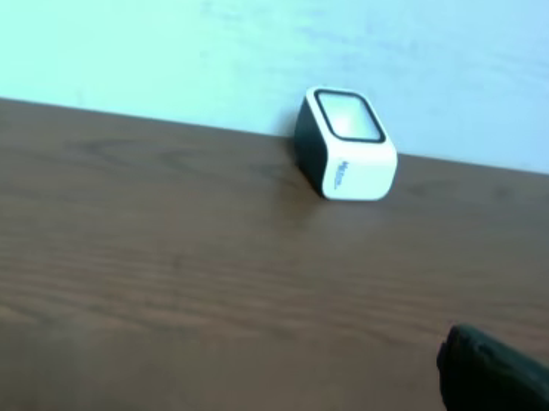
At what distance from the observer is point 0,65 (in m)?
0.50

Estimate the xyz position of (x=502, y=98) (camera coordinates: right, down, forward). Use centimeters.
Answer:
(30.5, -14.7, 69.6)

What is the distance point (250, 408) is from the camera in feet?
0.98

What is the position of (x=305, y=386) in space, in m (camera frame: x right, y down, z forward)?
(0.019, 0.119, 0.326)

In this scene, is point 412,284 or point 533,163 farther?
point 533,163

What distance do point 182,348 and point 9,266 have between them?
5.55 inches

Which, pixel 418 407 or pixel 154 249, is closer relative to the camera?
pixel 418 407

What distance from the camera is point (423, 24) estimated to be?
0.60 m

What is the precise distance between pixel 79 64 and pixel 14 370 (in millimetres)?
374

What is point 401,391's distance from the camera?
0.35 metres

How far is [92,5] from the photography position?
492mm

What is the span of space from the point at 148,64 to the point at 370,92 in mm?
287

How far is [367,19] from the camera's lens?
0.58 meters

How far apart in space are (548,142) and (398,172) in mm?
266

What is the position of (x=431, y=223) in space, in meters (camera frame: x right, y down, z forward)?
(0.169, 0.020, 0.559)

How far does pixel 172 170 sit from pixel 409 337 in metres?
0.28

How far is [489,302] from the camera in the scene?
0.47m

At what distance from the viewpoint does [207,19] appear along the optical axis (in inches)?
20.97

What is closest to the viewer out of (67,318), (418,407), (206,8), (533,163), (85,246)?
(67,318)

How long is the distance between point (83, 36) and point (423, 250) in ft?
1.41

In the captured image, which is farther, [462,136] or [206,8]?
[462,136]

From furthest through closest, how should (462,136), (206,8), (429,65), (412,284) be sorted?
(462,136), (429,65), (206,8), (412,284)

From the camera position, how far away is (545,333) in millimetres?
452
